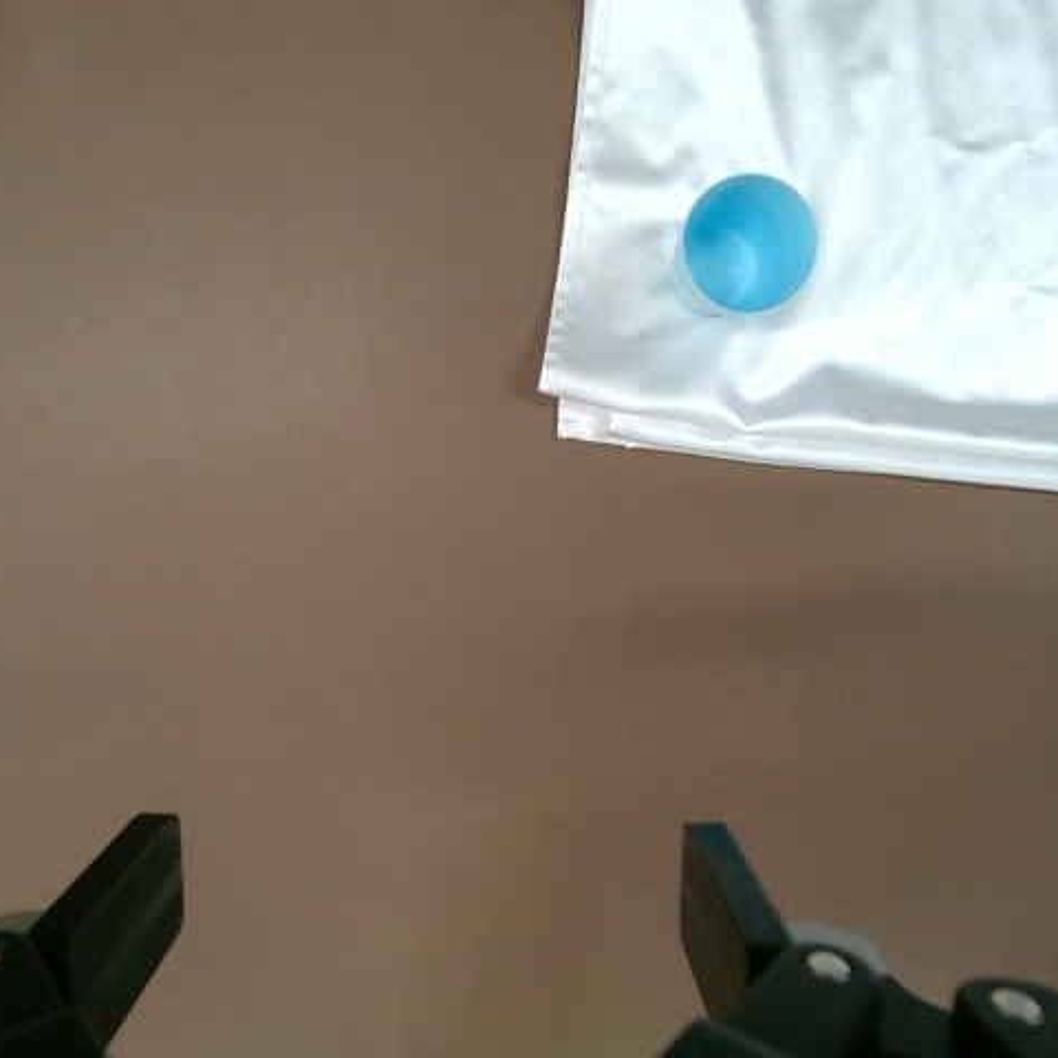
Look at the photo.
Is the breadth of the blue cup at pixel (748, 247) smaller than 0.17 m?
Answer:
yes
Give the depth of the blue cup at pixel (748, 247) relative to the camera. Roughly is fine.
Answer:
47 cm
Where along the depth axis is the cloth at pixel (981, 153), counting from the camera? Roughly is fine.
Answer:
54 cm
